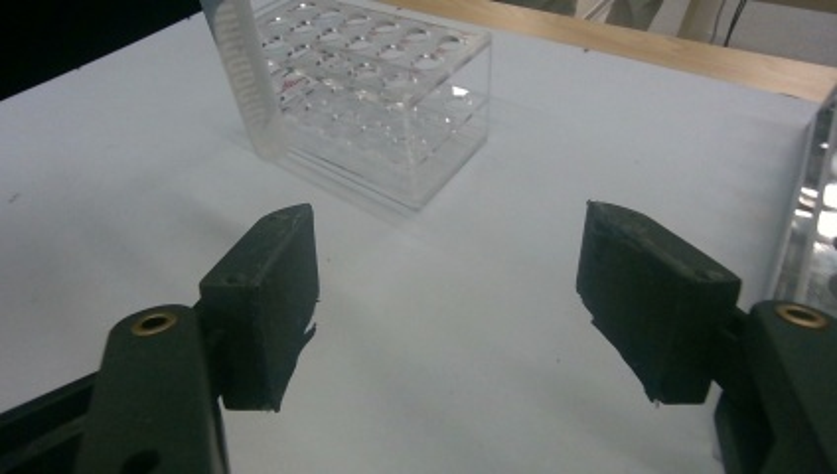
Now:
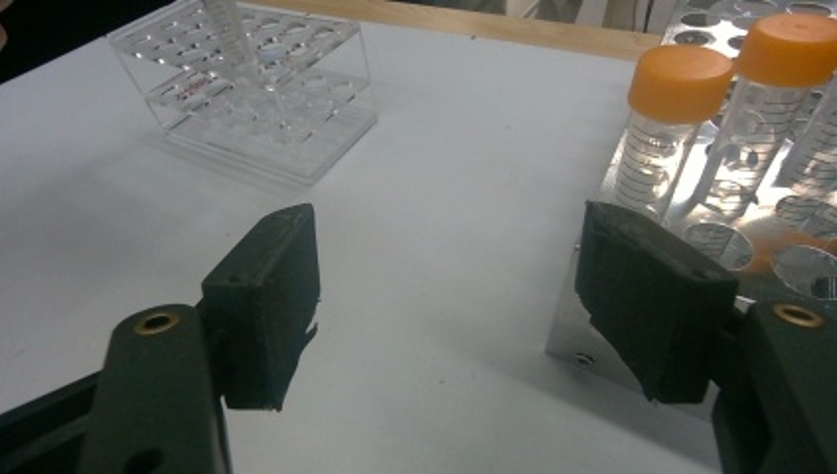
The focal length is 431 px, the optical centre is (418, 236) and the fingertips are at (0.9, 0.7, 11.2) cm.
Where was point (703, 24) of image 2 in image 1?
out of view
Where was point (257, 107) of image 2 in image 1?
[365, 118]
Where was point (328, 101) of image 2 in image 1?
[445, 118]
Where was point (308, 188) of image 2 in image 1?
[416, 213]
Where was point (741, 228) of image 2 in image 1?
out of view
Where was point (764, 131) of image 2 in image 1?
out of view
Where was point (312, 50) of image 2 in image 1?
[444, 65]
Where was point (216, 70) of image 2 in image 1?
[331, 77]
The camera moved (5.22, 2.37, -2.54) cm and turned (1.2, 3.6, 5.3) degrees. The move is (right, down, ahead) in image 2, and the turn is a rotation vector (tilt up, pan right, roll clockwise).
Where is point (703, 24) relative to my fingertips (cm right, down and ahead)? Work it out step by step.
In image 1: out of view, so can't triangulate
Depth ≈ 22.6 cm
Right of the camera ≈ 15.2 cm
Down from the camera ≈ -11.3 cm
From the fingertips = (right, down, depth) - fingertips = (15.2, -11.3, 22.6) - (0.9, 0.7, 11.2) = (14.3, -12.0, 11.4) cm
If I closed now, would that point be between the fingertips? no
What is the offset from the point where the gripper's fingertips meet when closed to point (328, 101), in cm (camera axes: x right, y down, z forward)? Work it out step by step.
In image 1: (445, 118)
Lens distortion: small
Corrected for the turn = (445, 118) rotated by (-1.2, -3.6, -5.3) degrees = (407, 127)
Parallax in x = 407 - 328 = 79 px
Pixels from centre = 407 - 418 = -11 px
Depth = (focal length × move right - pixels from centre × move ahead) / parallax = (431 × 5.22 - (-11) × (-2.54)) / 79 = (2249.82 - 27.94) / 79 = 2221.88 / 79 = 28.1 cm
Right of the camera = (x - centre x) × depth / focal length = (328 - 418) × 28.1 / 431 = -5.9 cm
Down from the camera = (y - centre y) × depth / focal length = (101 - 236) × 28.1 / 431 = -8.8 cm
From the fingertips = (right, down, depth) - fingertips = (-5.9, -8.8, 28.1) - (0.9, 0.7, 11.2) = (-6.8, -9.5, 16.9) cm
If I closed now, would that point be between the fingertips? no
